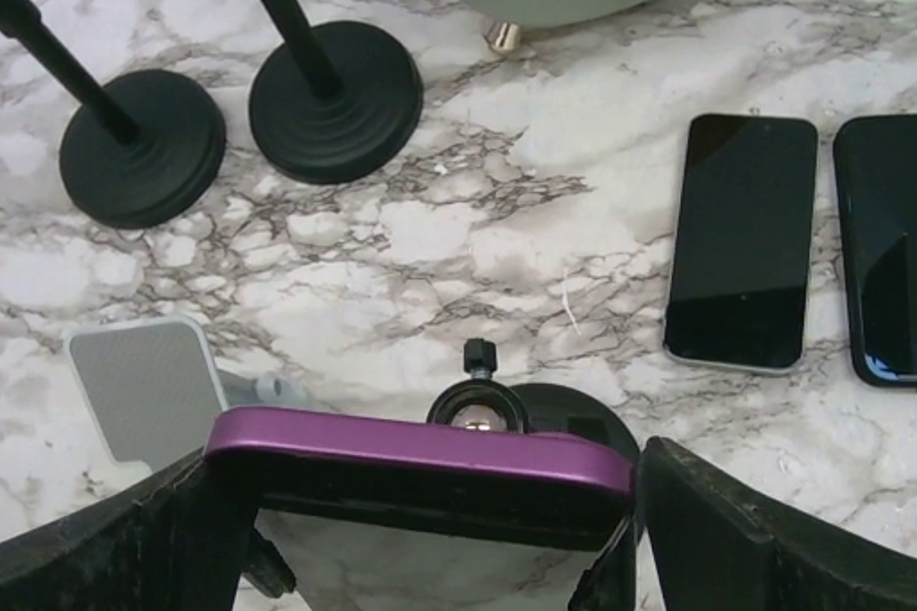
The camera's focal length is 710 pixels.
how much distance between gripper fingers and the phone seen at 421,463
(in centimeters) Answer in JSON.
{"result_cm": 4.5}
